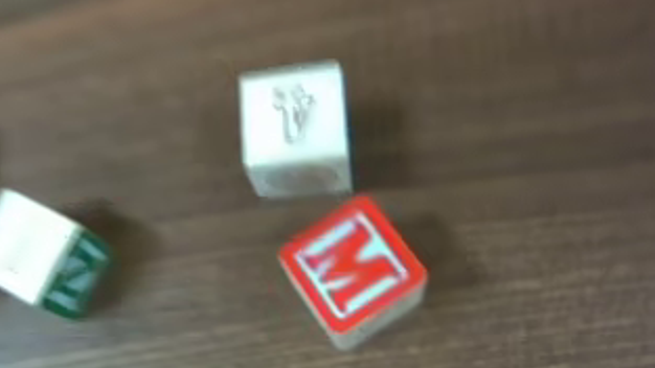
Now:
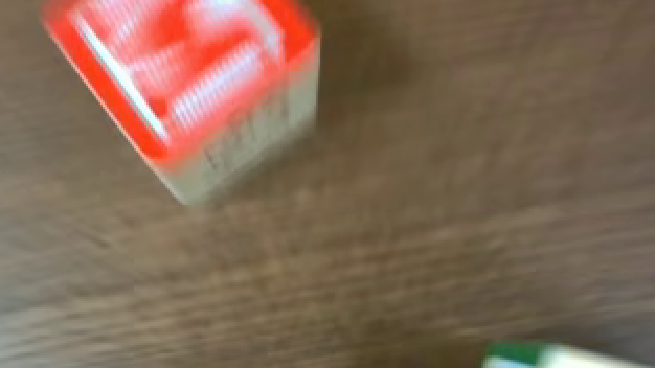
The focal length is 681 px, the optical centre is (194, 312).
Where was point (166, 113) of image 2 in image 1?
[342, 306]
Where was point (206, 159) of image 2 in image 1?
[358, 329]
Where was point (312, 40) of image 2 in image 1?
[423, 273]
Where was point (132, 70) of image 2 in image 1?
[325, 283]
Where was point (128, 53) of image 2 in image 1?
[324, 274]
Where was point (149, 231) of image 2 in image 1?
[317, 364]
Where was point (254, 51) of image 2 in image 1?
[392, 277]
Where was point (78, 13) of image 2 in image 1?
[298, 254]
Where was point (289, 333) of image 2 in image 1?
out of view
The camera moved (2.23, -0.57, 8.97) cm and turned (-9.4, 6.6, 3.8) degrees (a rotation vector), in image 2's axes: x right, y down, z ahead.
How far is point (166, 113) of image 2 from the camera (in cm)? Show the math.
In image 1: (342, 306)
Lens distortion: small
With the camera's turn undone = (342, 306) rotated by (9.4, -6.6, -3.8) degrees = (259, 187)
Parallax in x = 259 - 166 = 93 px
Pixels from centre = 259 - 194 = 65 px
Depth = (focal length * move right - pixels from centre * move ahead) / parallax = (681 * 2.23 - 65 * 8.97) / 93 = (1518.63 - 583.05) / 93 = 935.58 / 93 = 10.1 cm
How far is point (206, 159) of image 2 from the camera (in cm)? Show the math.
In image 1: (358, 329)
Lens distortion: small
With the camera's turn undone = (358, 329) rotated by (9.4, -6.6, -3.8) degrees = (275, 209)
Parallax in x = 275 - 206 = 69 px
Pixels from centre = 275 - 194 = 81 px
Depth = (focal length * move right - pixels from centre * move ahead) / parallax = (681 * 2.23 - 81 * 8.97) / 69 = (1518.63 - 726.57) / 69 = 792.06 / 69 = 11.5 cm
